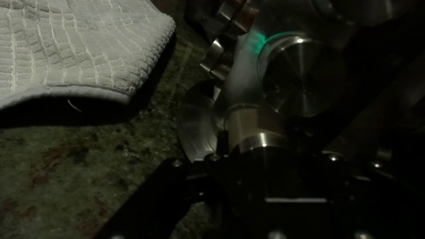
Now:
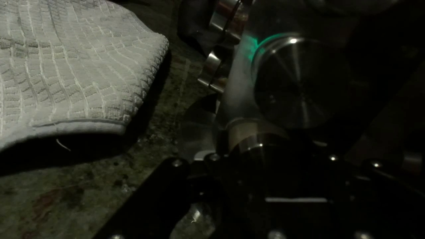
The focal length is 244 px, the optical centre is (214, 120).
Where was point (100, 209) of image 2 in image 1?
[102, 167]
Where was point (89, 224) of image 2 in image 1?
[92, 178]
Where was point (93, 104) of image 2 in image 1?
[102, 73]
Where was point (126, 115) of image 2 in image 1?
[132, 87]
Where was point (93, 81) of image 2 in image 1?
[103, 51]
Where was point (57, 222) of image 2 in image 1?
[63, 173]
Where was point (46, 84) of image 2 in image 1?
[58, 48]
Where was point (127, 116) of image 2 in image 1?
[133, 88]
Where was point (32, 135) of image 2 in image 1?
[47, 93]
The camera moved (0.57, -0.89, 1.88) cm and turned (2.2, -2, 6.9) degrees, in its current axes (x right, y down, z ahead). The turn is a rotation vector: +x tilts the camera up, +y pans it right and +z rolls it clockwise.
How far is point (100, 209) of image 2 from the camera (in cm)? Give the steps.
Same point in image 1: (102, 167)
Lens distortion: small
Without the rotation = (102, 167) rotated by (-2.2, 2, -6.9) degrees = (118, 189)
Parallax in y = 189 − 209 = -20 px
Pixels from centre = 189 − 120 = 69 px
Depth = (focal length × move down − pixels from centre × move ahead) ÷ parallax = (244 × (-0.89) − 69 × 1.88) ÷ (-20) = (-217.16 − 129.72) ÷ (-20) = -346.88 ÷ (-20) = 17.3 cm
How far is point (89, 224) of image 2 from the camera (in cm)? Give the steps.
Same point in image 1: (92, 178)
Lens distortion: small
Without the rotation = (92, 178) rotated by (-2.2, 2, -6.9) degrees = (109, 201)
Parallax in y = 201 − 224 = -23 px
Pixels from centre = 201 − 120 = 81 px
Depth = (focal length × move down − pixels from centre × move ahead) ÷ parallax = (244 × (-0.89) − 81 × 1.88) ÷ (-23) = (-217.16 − 152.28) ÷ (-23) = -369.44 ÷ (-23) = 16.1 cm
